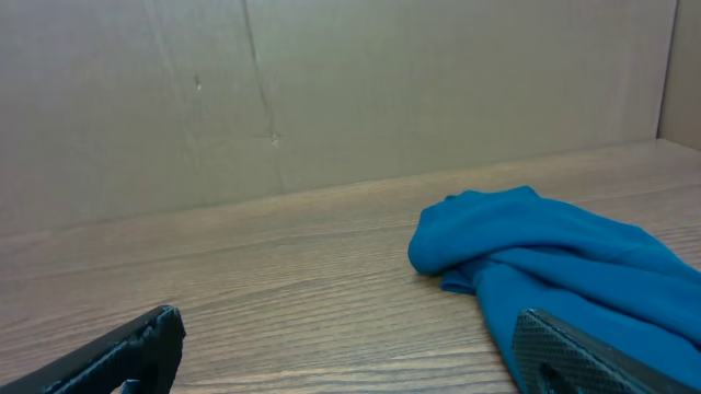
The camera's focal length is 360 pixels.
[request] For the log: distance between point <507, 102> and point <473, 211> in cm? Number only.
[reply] 33.0
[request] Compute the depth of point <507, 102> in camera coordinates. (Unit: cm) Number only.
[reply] 59.5
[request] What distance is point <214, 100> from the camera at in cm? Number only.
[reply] 57.7
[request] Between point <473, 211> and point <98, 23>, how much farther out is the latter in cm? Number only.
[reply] 17.5
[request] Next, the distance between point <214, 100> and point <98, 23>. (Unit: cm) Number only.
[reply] 19.4
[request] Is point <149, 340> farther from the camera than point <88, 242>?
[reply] no
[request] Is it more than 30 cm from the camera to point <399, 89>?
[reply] yes
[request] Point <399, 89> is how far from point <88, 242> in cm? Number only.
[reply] 57.4
